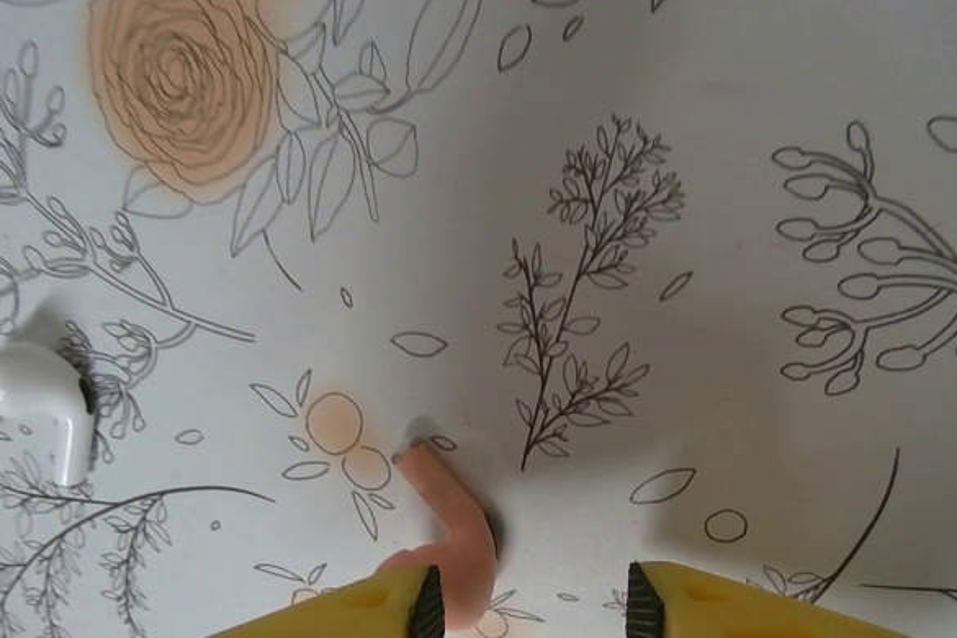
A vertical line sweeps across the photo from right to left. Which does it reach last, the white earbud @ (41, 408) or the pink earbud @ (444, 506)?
the white earbud

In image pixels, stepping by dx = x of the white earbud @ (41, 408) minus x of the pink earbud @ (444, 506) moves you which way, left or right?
left

